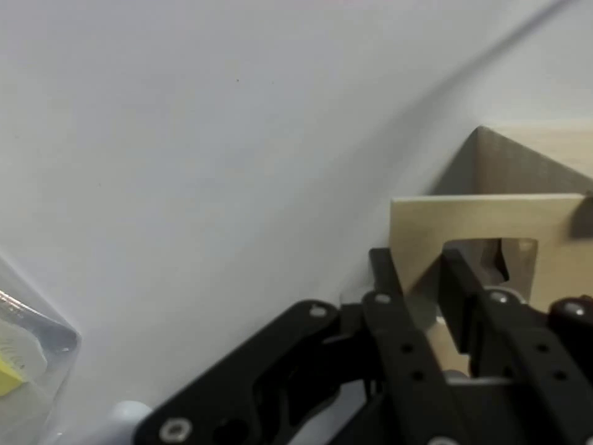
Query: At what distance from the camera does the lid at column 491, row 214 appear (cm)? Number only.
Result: 15.1
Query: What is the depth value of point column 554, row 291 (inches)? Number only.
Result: 6.3
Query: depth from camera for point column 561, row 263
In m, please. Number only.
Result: 0.155
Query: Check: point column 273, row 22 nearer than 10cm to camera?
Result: No
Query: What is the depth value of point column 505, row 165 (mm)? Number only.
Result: 229
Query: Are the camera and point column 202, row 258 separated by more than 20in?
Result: No
